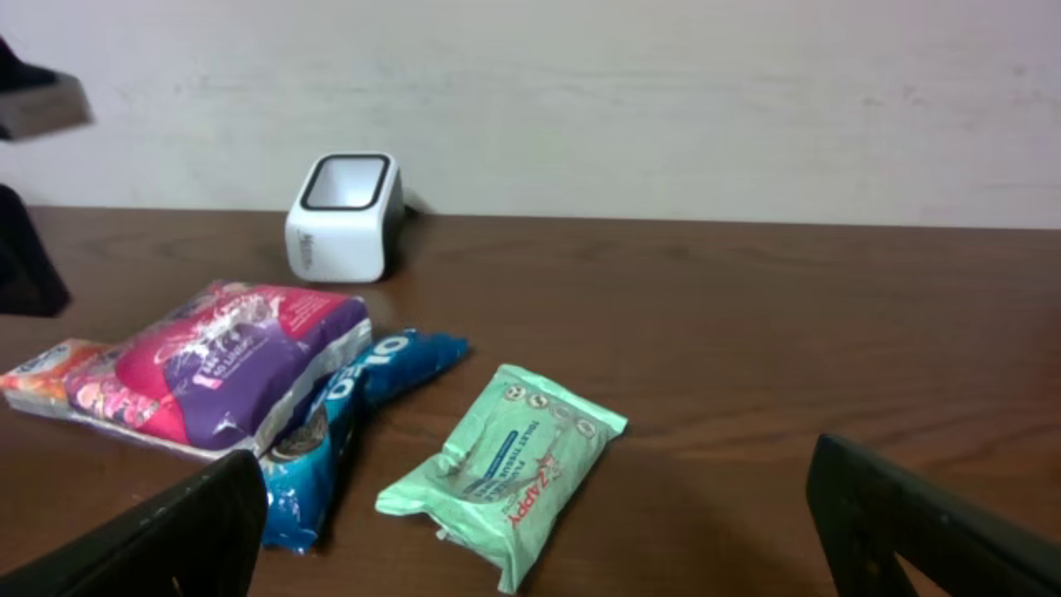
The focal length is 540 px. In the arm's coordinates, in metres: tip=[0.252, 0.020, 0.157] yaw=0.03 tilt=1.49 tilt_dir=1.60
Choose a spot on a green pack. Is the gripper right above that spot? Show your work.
Green pack: at (494, 486)
Going straight down, the gripper lands: below the picture
Offset right in the picture: about -0.018 m
Offset up in the picture: about 0.115 m
Picture right, in the arm's axes = (cos(yaw), sin(yaw)) = (cos(0.03), sin(0.03)) = (1.000, 0.030)
Picture up, in the arm's axes = (-sin(yaw), cos(yaw)) = (-0.030, 1.000)
Move = offset right * picture right + offset up * picture up = -0.018 * (1.000, 0.030) + 0.115 * (-0.030, 1.000) = (-0.021, 0.114) m
New position = tip + move = (0.252, 0.020) + (-0.021, 0.114) = (0.231, 0.134) m
Length of the move = sqrt((-0.021)^2 + 0.114^2) = 0.116 m
Lined up (within 0.02 m)? 0.116 >= 0.02, so no
